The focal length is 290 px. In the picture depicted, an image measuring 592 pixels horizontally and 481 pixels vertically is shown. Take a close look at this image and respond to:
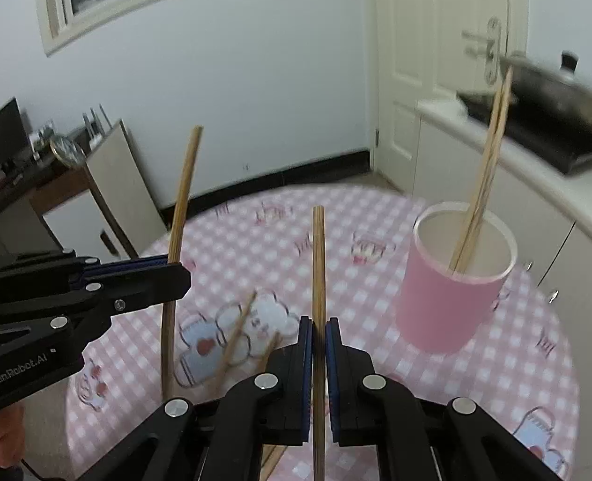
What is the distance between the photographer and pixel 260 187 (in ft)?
5.66

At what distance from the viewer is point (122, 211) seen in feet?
3.36

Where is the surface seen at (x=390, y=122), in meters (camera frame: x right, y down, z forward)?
(0.506, -0.653, 1.442)

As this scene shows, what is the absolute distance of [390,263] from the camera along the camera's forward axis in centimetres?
30.6

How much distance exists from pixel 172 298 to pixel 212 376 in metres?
0.15

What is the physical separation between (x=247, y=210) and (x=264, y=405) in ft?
1.19

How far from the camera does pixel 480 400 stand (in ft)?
0.59

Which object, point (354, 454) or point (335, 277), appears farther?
point (335, 277)

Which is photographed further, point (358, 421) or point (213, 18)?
point (213, 18)

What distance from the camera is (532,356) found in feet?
0.63

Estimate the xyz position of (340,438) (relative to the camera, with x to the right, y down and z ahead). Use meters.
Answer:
(0.011, 0.052, 0.063)

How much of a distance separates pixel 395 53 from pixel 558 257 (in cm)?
126.8

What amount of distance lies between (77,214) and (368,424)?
44.47 inches

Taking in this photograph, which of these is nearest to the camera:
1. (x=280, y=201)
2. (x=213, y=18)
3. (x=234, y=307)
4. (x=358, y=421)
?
(x=358, y=421)

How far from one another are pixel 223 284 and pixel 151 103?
1.35 meters

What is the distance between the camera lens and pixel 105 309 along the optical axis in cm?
9.3

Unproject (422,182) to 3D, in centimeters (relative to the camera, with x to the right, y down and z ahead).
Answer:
(27.6, -12.9, 58.8)

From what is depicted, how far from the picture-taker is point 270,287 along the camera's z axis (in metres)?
0.31

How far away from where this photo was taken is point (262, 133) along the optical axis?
5.012 ft

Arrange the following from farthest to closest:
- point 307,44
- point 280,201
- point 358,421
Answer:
point 307,44 > point 280,201 > point 358,421

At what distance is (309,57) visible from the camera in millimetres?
1317

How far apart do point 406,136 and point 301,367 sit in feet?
4.89

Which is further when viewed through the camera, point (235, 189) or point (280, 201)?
point (235, 189)
